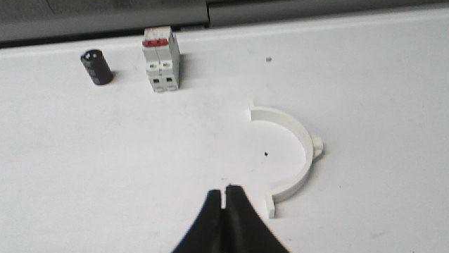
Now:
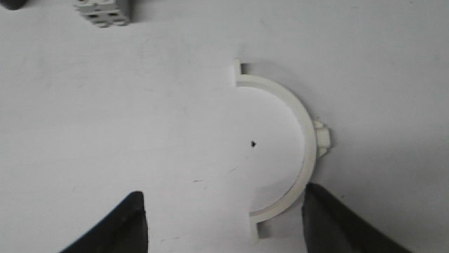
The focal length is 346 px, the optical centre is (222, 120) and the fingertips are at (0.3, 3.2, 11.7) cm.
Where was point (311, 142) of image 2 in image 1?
[309, 146]
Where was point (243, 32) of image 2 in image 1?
[254, 91]
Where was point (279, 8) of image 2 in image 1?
[278, 78]
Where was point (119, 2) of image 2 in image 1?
[174, 70]
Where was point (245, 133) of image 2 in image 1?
[260, 148]
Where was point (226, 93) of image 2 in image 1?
[245, 124]
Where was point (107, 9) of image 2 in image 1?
[166, 73]
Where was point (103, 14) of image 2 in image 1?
[163, 79]
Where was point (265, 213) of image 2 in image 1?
[278, 188]
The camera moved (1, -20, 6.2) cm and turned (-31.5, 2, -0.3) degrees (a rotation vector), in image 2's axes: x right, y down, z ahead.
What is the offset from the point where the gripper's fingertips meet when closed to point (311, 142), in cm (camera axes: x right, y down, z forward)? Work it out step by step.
In image 1: (309, 146)
Lens distortion: small
With the camera's turn undone = (309, 146) rotated by (31.5, -2, 0.3) degrees = (306, -57)
Parallax in y = -57 - 142 = -199 px
Pixels from centre = -57 - 120 = -177 px
Depth = (focal length * move down - pixels from centre * move ahead) / parallax = (346 * (-20) - (-177) * 6.2) / (-199) = (-6920 - (-1097.4)) / (-199) = -5822.6 / (-199) = 29.3 cm
Right of the camera = (x - centre x) * depth / focal length = (311 - 222) * 29.3 / 346 = 7.5 cm
Down from the camera = (y - centre y) * depth / focal length = (142 - 120) * 29.3 / 346 = 1.9 cm
Offset = (right, down, depth) - fingertips = (7.5, 1.9, 29.3) - (0.3, 3.2, 11.7) = (7.2, -1.3, 17.6) cm
Would the fingertips close on that exact spot? no
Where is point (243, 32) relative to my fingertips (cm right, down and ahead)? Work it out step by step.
In image 1: (254, 91)
Lens distortion: small
With the camera's turn undone = (254, 91) rotated by (31.5, -2, 0.3) degrees = (248, -133)
Parallax in y = -133 - 32 = -165 px
Pixels from centre = -133 - 120 = -253 px
Depth = (focal length * move down - pixels from centre * move ahead) / parallax = (346 * (-20) - (-253) * 6.2) / (-165) = (-6920 - (-1568.6)) / (-165) = -5351.4 / (-165) = 32.4 cm
Right of the camera ~ 1.9 cm
Down from the camera ~ -8.1 cm
Offset = (right, down, depth) - fingertips = (1.9, -8.1, 32.4) - (0.3, 3.2, 11.7) = (1.6, -11.3, 20.7) cm
Would the fingertips close on that exact spot? no
